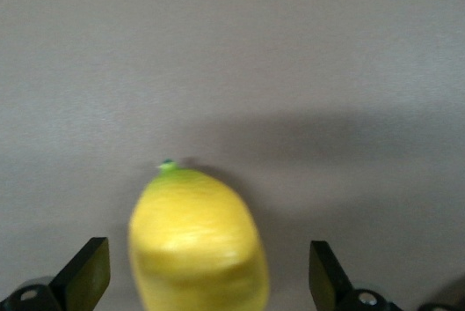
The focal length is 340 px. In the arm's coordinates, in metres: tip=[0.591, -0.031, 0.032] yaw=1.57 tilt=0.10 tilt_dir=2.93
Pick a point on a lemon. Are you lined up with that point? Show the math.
Lemon: at (196, 249)
Going straight down, the gripper lands at: (209, 257)
Error right in the image: about -0.005 m
Error up in the image: about 0.008 m
Image right, in the arm's axes = (cos(yaw), sin(yaw)) = (cos(1.57), sin(1.57)) = (0.001, 1.000)
Image up, in the arm's axes = (-sin(yaw), cos(yaw)) = (-1.000, 0.001)
Move = error right * image right + error up * image up = -0.005 * (0.001, 1.000) + 0.008 * (-1.000, 0.001) = (-0.008, -0.005) m
New position = tip + move = (0.591, -0.031) + (-0.008, -0.005) = (0.583, -0.036) m
Distance to move = sqrt((-0.008)^2 + (-0.005)^2) = 0.009 m
Lined up (within 0.02 m)? 0.009 < 0.02, so yes
